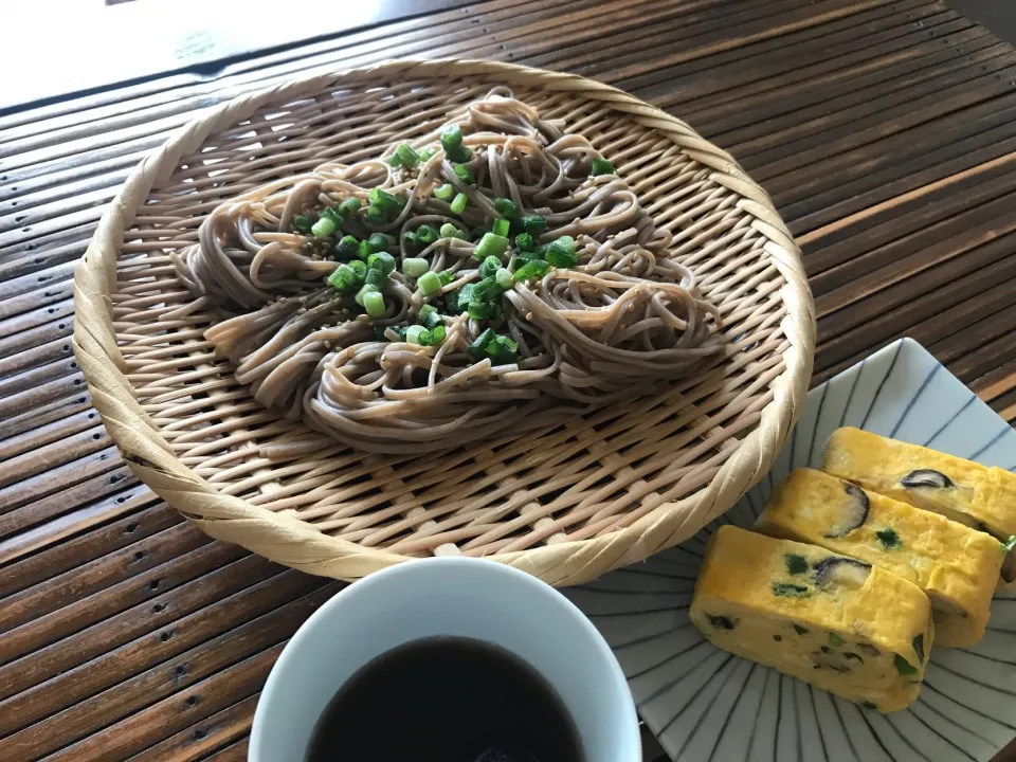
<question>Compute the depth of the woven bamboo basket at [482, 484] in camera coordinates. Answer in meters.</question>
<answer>0.327 m.</answer>
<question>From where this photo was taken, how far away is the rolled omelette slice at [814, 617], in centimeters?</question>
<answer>29.3 cm.</answer>
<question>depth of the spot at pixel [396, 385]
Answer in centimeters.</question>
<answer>35.1 cm.</answer>
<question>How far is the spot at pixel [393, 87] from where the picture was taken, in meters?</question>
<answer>0.430 m.</answer>
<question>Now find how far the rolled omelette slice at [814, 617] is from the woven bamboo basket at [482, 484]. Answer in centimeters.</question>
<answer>10.2 cm.</answer>
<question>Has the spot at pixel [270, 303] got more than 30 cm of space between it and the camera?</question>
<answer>Yep.</answer>
